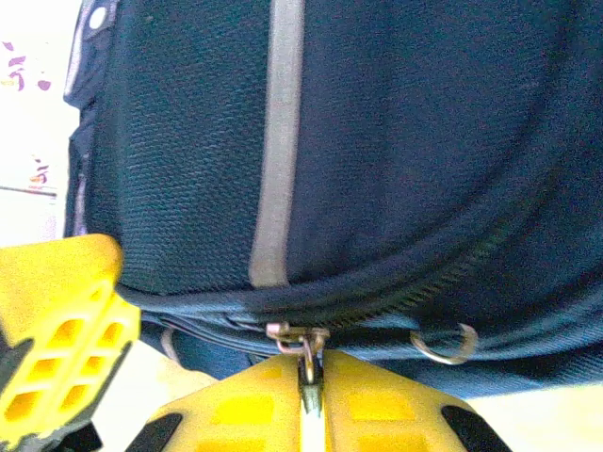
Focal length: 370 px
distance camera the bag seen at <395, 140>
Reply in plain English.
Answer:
About 99 mm.
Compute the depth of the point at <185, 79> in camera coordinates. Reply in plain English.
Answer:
Depth: 108 mm.
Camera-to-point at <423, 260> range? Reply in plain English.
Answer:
Around 90 mm.
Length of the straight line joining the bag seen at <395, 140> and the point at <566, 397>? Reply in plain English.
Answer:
Around 120 mm, point to point.
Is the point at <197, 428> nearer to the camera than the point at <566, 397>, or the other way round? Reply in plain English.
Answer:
The closer one is the point at <197, 428>.
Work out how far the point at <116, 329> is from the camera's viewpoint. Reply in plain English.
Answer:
About 136 mm.
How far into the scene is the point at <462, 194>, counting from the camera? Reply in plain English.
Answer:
The camera is 92 mm from the point at <462, 194>.
